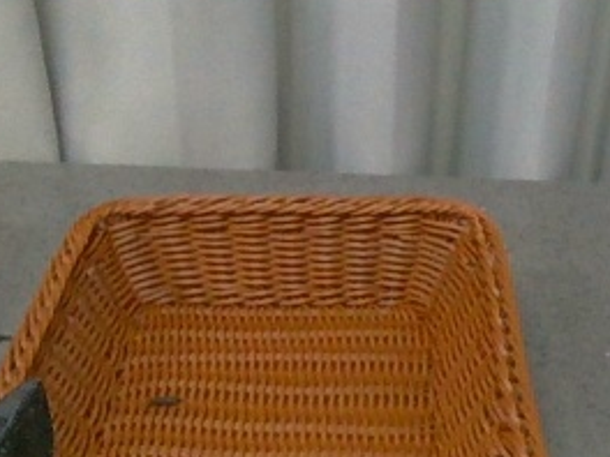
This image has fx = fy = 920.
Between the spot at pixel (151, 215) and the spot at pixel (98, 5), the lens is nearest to the spot at pixel (151, 215).
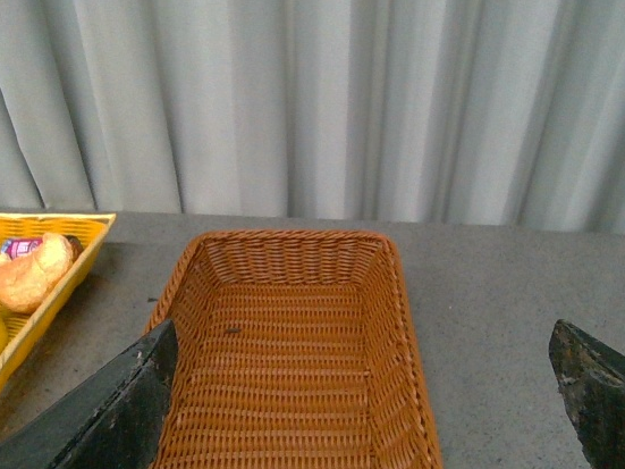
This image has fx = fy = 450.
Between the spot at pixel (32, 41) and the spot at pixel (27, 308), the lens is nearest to the spot at pixel (27, 308).
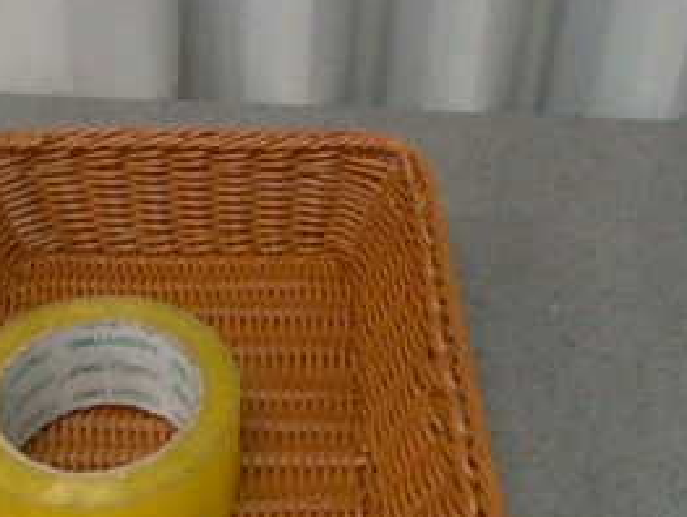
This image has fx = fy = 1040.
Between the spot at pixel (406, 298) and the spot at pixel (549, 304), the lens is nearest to the spot at pixel (406, 298).
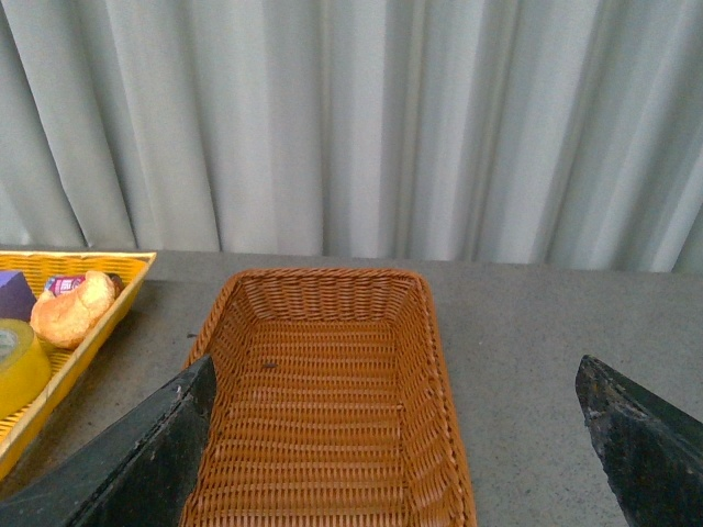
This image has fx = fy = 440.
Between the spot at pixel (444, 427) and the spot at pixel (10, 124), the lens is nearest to the spot at pixel (444, 427).
